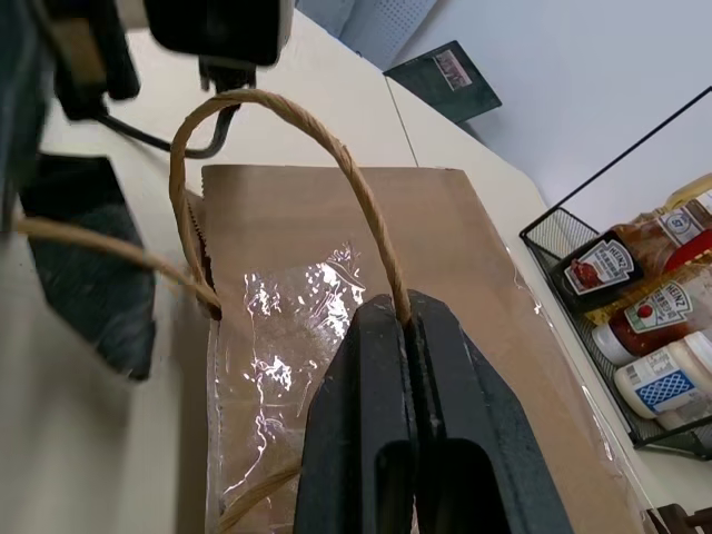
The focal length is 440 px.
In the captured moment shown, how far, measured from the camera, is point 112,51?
0.116 meters

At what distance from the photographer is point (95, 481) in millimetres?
145

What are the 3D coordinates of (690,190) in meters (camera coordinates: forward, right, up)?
(0.487, 0.385, 0.086)

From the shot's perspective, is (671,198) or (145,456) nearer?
(145,456)

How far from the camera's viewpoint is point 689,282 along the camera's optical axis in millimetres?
468

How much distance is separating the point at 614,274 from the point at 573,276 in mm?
44

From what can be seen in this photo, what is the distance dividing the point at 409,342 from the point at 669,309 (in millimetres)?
518

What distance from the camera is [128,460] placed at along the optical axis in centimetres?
15.4

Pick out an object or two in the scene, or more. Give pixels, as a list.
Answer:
- bag (367, 223)

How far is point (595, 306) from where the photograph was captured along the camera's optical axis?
51.6 centimetres

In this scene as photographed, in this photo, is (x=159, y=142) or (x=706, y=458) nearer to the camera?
(x=159, y=142)

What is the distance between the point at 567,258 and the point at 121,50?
1.759 ft

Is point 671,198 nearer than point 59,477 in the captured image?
No

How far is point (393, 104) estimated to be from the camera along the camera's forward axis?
60.4 cm

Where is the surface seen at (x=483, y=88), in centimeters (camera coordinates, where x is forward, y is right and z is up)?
(100.8, 31.1, 41.4)

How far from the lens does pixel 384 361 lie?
7.0cm

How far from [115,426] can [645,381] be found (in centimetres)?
49.2

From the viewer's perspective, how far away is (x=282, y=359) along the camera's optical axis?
13.2 centimetres
